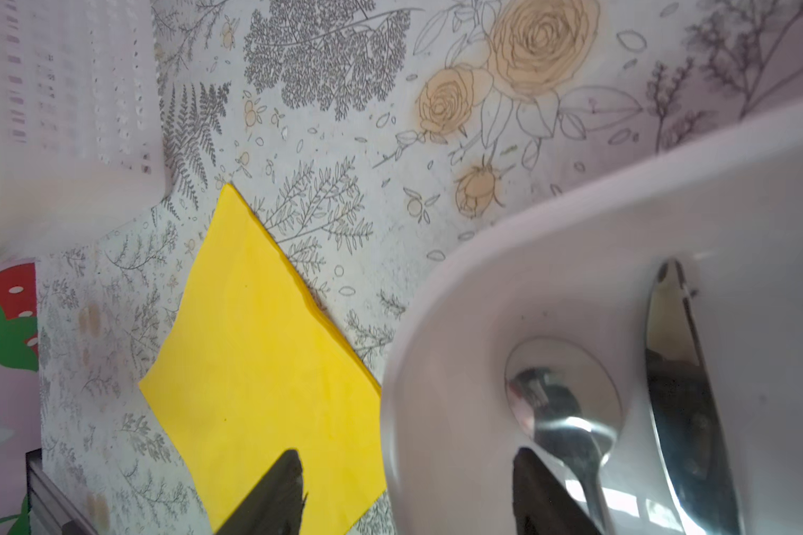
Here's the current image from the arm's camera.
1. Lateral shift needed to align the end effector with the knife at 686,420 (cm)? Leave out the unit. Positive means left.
-8.3
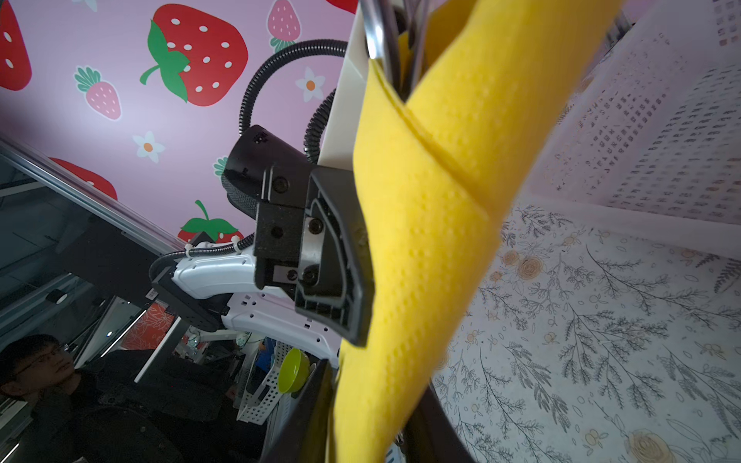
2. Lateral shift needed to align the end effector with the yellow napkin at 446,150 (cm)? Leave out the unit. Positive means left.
-1.6
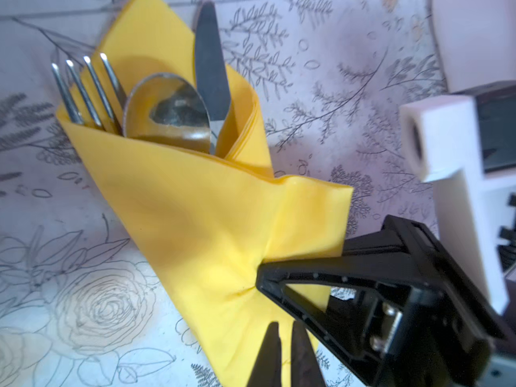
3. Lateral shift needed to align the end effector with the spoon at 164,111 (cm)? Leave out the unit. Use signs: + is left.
4.8
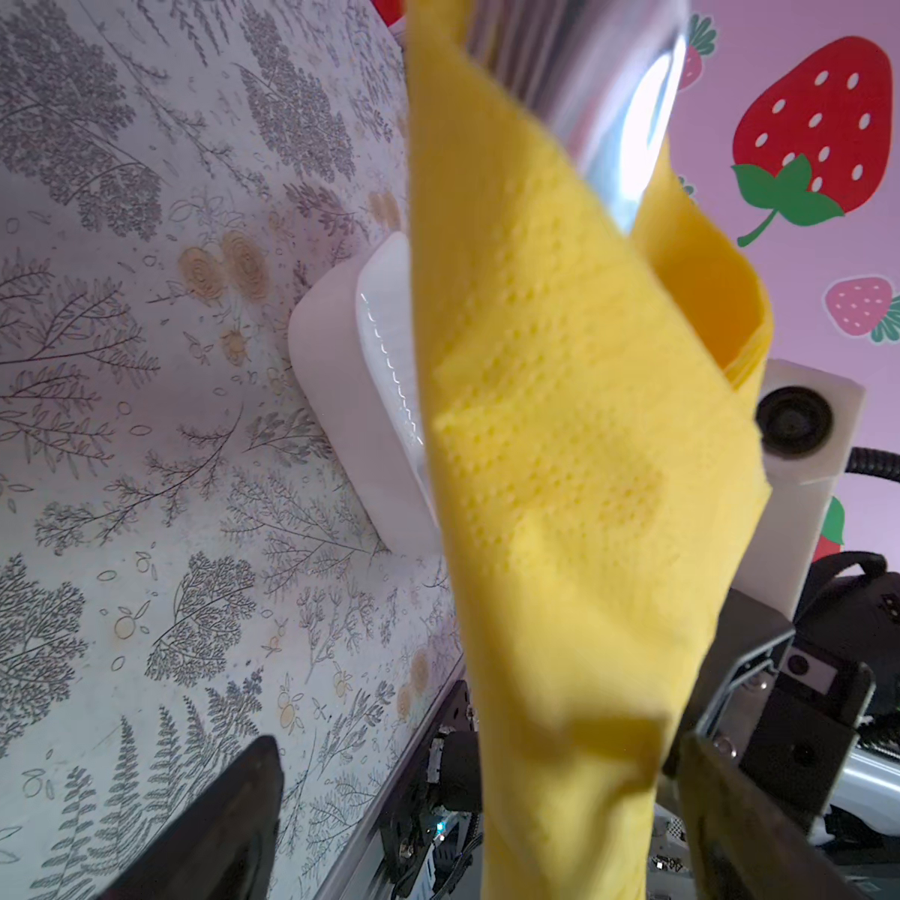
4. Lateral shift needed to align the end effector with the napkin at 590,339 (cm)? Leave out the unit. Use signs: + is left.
-1.2
